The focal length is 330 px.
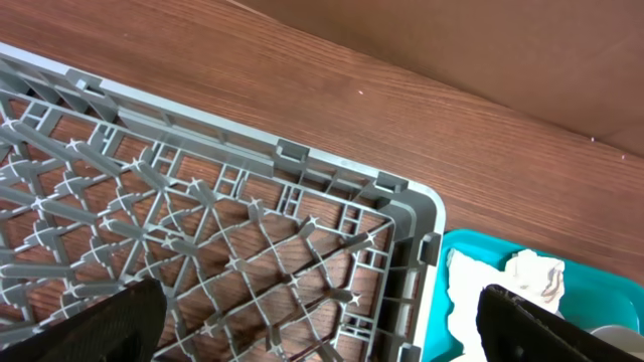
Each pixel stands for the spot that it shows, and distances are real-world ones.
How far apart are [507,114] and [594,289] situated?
25.2 centimetres

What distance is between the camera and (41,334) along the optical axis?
0.062m

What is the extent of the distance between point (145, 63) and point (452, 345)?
491 mm

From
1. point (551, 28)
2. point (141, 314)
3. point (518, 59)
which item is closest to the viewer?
point (141, 314)

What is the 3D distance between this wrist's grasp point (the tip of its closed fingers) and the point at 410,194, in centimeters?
23.0

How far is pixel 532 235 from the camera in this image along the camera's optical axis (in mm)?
419

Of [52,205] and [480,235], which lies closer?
[52,205]

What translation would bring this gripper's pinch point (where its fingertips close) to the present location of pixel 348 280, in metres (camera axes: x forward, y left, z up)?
(0.260, -0.029, -0.073)

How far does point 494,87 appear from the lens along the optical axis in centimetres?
44.3

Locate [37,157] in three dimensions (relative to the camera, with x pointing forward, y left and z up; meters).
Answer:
(0.344, 0.303, 0.026)

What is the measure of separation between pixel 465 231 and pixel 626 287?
0.221 metres

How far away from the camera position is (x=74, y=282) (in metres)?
0.311

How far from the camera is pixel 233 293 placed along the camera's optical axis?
338mm

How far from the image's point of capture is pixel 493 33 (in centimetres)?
36.5

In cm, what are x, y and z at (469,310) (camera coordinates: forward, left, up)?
(36.1, -16.3, -14.3)

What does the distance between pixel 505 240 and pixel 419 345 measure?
0.223 m

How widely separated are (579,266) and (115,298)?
49.0 cm

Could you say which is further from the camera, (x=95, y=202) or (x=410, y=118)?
(x=410, y=118)

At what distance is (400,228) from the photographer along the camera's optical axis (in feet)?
1.184

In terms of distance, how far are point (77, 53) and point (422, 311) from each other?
478mm

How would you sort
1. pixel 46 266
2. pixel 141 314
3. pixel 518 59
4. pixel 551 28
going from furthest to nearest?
pixel 518 59 → pixel 551 28 → pixel 46 266 → pixel 141 314

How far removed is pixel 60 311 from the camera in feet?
0.982

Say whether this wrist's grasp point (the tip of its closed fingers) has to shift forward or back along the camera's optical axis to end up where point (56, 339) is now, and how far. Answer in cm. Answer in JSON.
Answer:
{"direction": "back", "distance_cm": 3.5}

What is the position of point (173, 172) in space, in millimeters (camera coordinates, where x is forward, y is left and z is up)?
(362, 166, 11)

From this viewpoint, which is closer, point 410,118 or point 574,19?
point 574,19

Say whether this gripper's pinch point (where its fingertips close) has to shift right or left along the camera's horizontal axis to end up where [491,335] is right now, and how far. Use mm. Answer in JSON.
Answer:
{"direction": "right", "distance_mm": 47}

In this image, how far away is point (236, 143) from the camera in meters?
0.313
